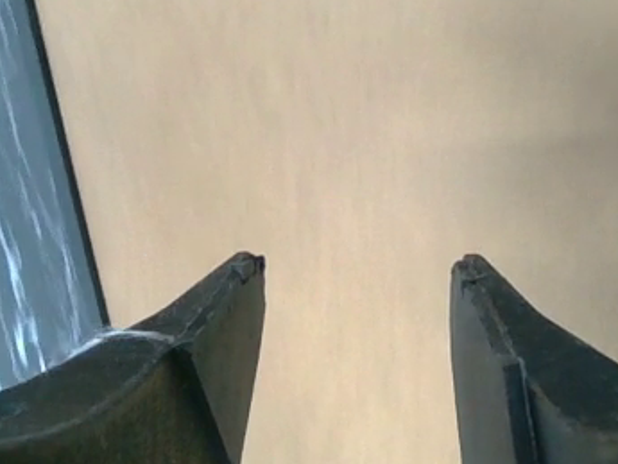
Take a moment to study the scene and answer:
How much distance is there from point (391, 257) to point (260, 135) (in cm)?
6.4

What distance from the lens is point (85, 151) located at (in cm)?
36.6

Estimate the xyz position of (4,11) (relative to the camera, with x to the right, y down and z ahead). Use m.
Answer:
(-0.148, -0.108, 0.390)

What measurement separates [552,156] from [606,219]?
0.068 ft

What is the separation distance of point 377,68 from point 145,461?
160 mm

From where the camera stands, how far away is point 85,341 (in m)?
0.466

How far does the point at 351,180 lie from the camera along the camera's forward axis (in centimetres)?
24.8

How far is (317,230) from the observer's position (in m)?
0.269

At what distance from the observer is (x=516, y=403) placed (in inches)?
3.28

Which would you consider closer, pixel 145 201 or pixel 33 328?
pixel 145 201

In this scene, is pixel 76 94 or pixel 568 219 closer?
pixel 568 219

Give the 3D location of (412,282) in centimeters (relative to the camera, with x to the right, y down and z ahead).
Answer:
(3.3, 1.6, 24.6)

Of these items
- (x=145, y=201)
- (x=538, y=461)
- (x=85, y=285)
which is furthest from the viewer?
(x=85, y=285)

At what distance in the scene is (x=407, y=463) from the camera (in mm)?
283

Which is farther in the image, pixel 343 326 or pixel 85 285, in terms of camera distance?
pixel 85 285

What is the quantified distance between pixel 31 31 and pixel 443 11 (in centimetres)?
24.7

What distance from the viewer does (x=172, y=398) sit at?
9.5 cm

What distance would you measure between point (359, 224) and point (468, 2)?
0.085 m

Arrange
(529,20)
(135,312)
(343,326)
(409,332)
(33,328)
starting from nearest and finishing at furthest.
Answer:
(529,20) → (409,332) → (343,326) → (135,312) → (33,328)

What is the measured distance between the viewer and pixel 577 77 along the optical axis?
7.11 inches

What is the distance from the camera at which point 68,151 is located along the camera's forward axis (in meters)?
0.377

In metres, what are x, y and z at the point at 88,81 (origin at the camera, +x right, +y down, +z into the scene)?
(-0.093, -0.065, 0.339)
